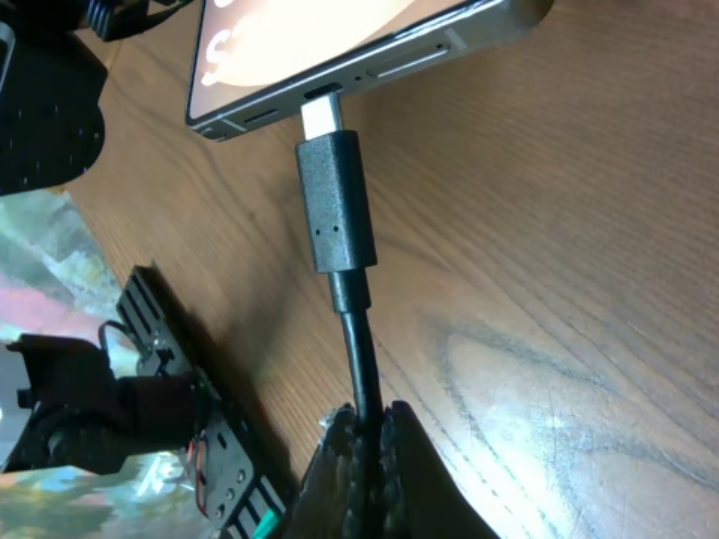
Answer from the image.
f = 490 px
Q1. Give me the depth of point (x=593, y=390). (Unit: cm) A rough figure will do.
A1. 25

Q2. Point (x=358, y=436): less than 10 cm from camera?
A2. yes

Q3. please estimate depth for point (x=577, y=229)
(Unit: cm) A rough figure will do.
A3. 27

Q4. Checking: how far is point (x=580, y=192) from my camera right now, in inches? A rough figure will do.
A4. 11

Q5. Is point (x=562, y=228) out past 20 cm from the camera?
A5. yes

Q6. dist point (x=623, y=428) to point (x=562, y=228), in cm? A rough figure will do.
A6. 11

